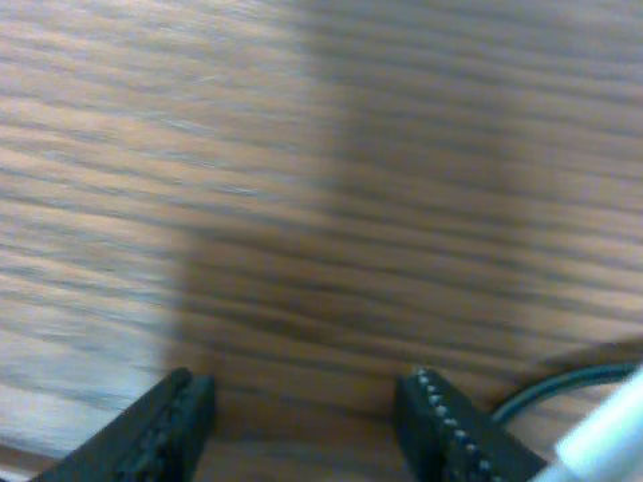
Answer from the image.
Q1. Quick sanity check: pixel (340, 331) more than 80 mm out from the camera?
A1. Yes.

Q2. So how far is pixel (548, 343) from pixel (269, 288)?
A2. Around 67 mm.

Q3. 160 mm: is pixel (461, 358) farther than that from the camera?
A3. No.

